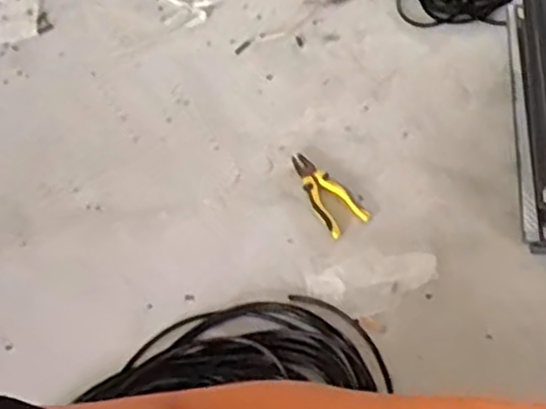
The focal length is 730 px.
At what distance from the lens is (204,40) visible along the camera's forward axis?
4.965 ft

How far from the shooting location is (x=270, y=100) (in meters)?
1.411

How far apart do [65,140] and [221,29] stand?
39.4 cm

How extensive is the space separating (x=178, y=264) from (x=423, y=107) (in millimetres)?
542

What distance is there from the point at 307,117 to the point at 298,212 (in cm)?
22.5

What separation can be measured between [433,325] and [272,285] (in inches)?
10.34

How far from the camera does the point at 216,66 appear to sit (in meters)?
1.469

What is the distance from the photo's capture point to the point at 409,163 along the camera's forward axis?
4.247 ft

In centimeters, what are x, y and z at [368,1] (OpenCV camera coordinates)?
(20.3, -43.4, 153.4)

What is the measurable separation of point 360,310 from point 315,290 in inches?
3.07

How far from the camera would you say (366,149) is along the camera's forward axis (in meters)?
1.325

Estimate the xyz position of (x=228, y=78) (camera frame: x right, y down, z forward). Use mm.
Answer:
(-87, -250, 1448)

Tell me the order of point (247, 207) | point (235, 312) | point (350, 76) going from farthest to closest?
point (350, 76) > point (247, 207) > point (235, 312)

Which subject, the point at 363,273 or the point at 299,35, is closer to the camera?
the point at 363,273

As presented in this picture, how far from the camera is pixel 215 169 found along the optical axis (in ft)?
4.285

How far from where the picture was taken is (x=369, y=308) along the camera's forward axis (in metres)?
1.129

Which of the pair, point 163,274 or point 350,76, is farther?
point 350,76

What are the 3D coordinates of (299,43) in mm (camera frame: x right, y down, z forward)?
(53, -329, 1482)

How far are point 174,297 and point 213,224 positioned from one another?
0.138 meters

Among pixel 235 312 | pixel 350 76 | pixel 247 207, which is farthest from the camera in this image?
pixel 350 76

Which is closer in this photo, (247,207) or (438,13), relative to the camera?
(247,207)

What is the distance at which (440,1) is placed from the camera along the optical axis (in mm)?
1492

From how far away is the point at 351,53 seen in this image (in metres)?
1.469
